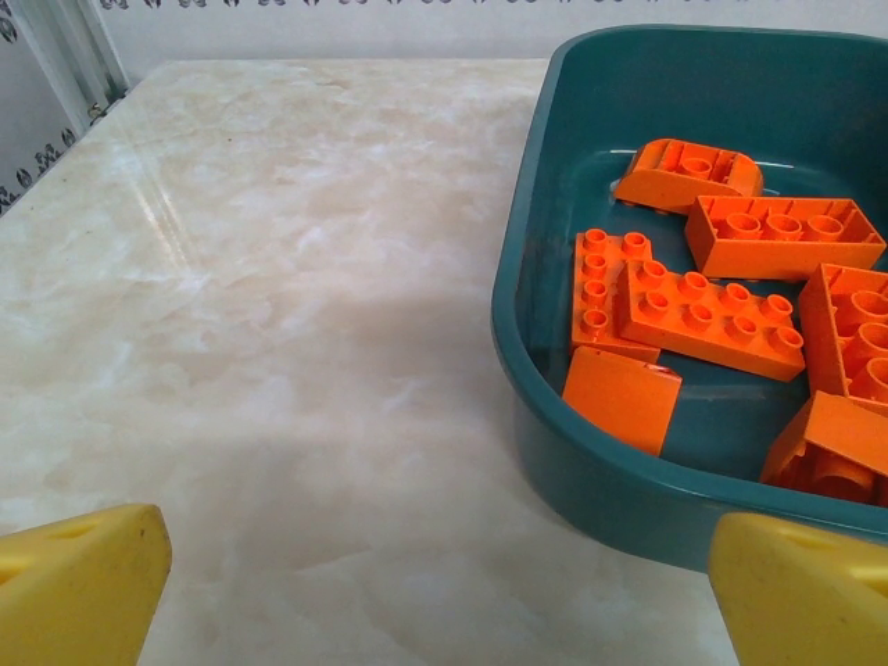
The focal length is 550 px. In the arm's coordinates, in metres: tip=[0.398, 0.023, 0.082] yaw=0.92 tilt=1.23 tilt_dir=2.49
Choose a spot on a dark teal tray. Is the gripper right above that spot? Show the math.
Dark teal tray: at (797, 100)
Where the gripper would land: (440, 650)
Gap right in the image ≈ 0.167 m
Gap up in the image ≈ 0.214 m
Image right, in the arm's axes = (cos(yaw), sin(yaw)) = (cos(0.92), sin(0.92)) = (0.606, 0.796)
Image up, in the arm's axes = (-sin(yaw), cos(yaw)) = (-0.796, 0.606)
Move = gap right · image right + gap up · image up = 0.167 · (0.606, 0.796) + 0.214 · (-0.796, 0.606) = (-0.069, 0.263) m
Target = tip + move = (0.398, 0.023) + (-0.069, 0.263) = (0.329, 0.286) m
Distance to move = √((-0.069)² + 0.263²) = 0.272 m
Lined up (within 0.02 m)? 0.272 ≥ 0.02, so no
